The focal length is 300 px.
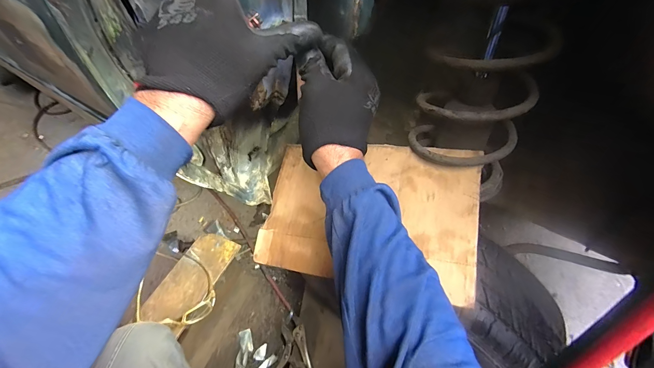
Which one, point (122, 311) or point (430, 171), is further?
point (430, 171)

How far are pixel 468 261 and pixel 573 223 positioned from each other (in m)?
0.302

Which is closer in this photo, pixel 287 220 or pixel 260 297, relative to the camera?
pixel 287 220

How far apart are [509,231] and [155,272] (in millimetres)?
1309

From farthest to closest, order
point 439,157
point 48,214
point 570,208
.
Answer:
1. point 570,208
2. point 439,157
3. point 48,214

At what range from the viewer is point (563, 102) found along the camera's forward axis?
1.688 feet

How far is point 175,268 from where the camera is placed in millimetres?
765

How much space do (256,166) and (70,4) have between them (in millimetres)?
349

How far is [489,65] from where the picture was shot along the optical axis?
29.9cm

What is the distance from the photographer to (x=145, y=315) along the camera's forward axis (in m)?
0.688

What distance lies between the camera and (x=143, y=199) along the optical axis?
22.1 cm

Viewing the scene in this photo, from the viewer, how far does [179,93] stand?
0.238 metres

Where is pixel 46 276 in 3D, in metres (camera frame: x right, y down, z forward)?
(-0.186, 0.061, 0.197)

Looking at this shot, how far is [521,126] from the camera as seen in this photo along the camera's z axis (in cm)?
57.1

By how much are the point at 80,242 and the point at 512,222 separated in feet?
4.440

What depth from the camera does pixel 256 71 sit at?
0.878ft

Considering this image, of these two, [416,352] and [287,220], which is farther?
[287,220]

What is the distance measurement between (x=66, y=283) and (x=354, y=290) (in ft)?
0.716

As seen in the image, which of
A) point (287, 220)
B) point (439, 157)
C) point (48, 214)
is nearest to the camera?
point (48, 214)

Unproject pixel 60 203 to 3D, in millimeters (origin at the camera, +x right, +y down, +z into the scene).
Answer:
(-184, 13, 205)

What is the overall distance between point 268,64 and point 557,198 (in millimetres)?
548

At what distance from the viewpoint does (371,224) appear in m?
0.280

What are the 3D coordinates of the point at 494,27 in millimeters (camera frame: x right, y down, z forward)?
(188, -175, 333)
